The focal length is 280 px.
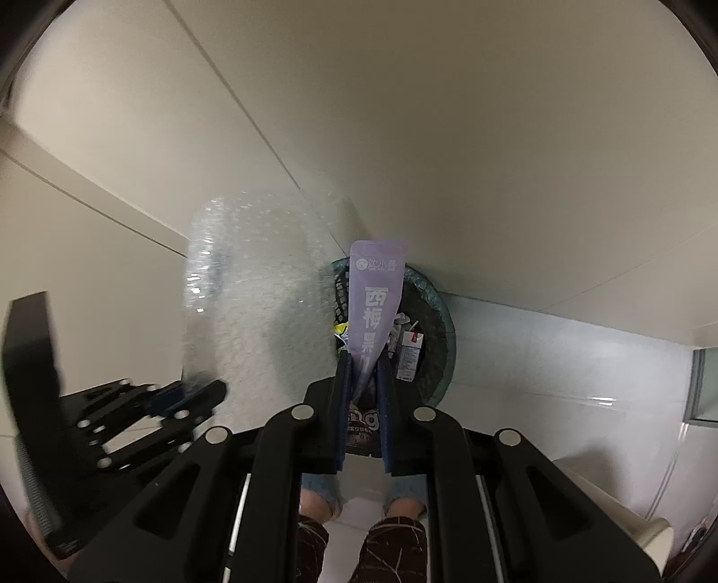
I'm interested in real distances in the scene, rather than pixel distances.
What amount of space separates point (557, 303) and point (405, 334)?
31.2 centimetres

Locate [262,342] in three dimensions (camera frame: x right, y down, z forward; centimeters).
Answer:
(-7.4, 3.6, 18.8)

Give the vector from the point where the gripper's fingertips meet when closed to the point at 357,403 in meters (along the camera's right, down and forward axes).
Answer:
(-0.004, 0.010, -0.019)

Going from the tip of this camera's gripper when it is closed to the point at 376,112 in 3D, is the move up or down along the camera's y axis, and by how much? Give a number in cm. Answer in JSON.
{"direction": "up", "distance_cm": 14.5}

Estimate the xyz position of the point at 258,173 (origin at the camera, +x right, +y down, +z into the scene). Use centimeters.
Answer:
(-10.5, -11.8, 24.2)

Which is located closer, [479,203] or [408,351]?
[479,203]

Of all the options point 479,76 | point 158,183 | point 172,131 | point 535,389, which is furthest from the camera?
point 535,389

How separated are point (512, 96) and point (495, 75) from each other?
1.5 centimetres

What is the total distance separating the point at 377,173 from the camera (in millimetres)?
209

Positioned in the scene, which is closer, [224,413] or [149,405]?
[149,405]

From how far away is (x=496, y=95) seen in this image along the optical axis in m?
0.103

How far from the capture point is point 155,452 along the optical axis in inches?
3.72

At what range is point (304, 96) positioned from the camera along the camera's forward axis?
136 mm

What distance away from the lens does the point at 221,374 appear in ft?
0.615

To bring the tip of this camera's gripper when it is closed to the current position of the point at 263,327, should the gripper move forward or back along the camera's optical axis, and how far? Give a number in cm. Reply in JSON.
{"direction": "forward", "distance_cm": 6.1}

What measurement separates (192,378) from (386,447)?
0.177m

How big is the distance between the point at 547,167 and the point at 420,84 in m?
0.099

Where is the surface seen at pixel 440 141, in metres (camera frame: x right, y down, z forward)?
(0.048, -0.097, 0.153)

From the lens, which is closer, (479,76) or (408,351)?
(479,76)

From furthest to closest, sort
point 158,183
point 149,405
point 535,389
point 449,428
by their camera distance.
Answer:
point 535,389 > point 158,183 > point 149,405 > point 449,428

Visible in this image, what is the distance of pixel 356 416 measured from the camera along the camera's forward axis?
108 mm

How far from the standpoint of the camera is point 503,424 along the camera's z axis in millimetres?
553

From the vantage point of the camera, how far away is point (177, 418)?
12.7cm

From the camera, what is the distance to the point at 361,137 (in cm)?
16.9

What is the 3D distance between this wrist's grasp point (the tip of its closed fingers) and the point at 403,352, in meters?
0.449

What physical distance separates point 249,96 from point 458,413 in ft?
2.204

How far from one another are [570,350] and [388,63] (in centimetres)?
72.3
